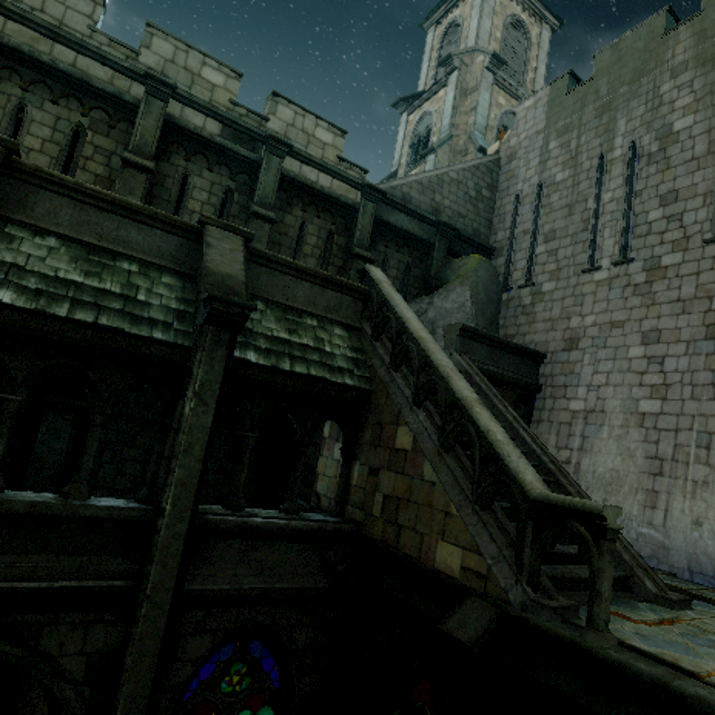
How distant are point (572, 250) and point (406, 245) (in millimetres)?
4937

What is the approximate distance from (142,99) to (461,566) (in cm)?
1176

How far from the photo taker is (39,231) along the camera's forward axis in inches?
310

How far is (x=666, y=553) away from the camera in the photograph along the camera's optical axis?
8926mm

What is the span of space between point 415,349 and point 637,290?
6765mm

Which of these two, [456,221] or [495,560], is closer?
[495,560]

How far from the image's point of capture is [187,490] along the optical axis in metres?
7.20

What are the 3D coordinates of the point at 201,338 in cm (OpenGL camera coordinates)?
(-223, 27, -742)

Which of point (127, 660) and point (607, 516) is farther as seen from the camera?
point (127, 660)

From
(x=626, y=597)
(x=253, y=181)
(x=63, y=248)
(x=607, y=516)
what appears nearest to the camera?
(x=607, y=516)

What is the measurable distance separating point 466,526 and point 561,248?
416 inches

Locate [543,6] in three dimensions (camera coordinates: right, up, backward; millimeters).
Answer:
(10048, 18806, -25859)

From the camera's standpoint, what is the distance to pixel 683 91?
1181cm

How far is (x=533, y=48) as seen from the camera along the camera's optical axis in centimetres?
2576

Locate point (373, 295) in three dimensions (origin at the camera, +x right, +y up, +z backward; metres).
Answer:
(0.39, 1.31, -10.41)

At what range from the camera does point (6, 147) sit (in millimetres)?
7662

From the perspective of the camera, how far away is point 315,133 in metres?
13.8

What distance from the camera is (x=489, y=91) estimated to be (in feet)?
74.5

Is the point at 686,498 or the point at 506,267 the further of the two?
the point at 506,267

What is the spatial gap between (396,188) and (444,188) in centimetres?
195

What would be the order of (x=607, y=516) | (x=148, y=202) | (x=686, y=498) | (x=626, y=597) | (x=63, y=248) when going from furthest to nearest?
(x=148, y=202)
(x=686, y=498)
(x=63, y=248)
(x=626, y=597)
(x=607, y=516)

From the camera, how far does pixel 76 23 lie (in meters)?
11.2

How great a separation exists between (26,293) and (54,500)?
2.74m
